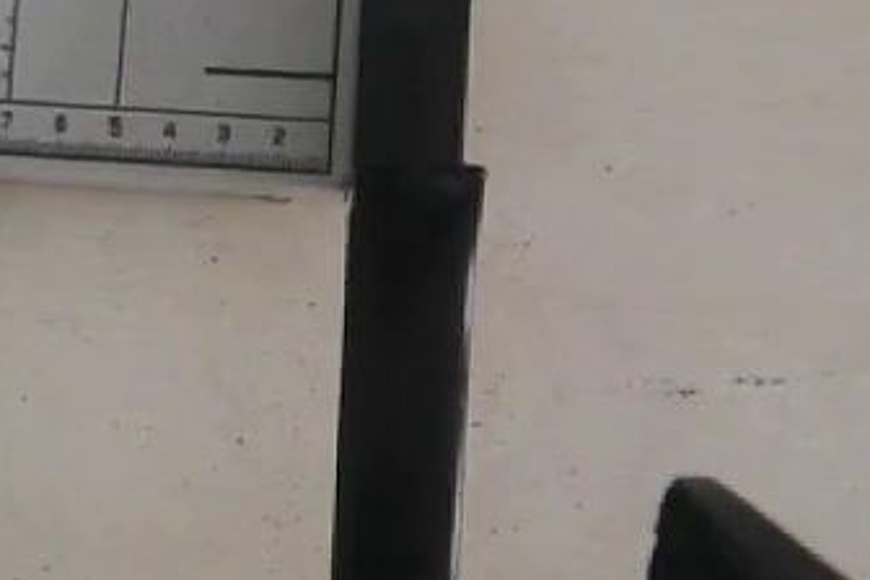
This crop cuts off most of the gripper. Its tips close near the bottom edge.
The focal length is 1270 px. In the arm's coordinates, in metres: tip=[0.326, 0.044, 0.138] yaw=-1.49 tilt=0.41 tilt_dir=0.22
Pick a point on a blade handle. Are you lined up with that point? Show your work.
Blade handle: at (402, 521)
Spot straight below the gripper: (332, 473)
Error right in the image: about 0.011 m
Error up in the image: about -0.006 m
Image right, in the arm's axes = (cos(yaw), sin(yaw)) = (cos(-1.49), sin(-1.49)) = (0.081, -0.997)
Image up, in the arm's axes = (-sin(yaw), cos(yaw)) = (0.997, 0.081)
Move = error right * image right + error up * image up = 0.011 * (0.081, -0.997) + (-0.006) * (0.997, 0.081) = (-0.005, -0.011) m
Target = tip + move = (0.326, 0.044) + (-0.005, -0.011) = (0.321, 0.033) m
Length of the move = sqrt((-0.005)^2 + (-0.011)^2) = 0.012 m
Lined up (within 0.02 m)? 0.012 < 0.02, so yes
